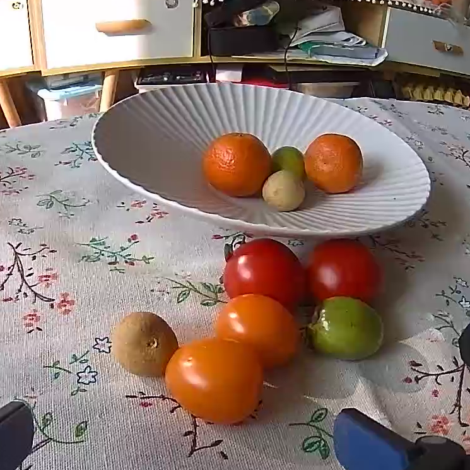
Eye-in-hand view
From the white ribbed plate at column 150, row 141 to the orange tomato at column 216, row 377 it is 7.2 in.
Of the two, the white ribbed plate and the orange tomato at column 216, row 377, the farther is the white ribbed plate.
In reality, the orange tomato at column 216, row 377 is 1.4 in wide.
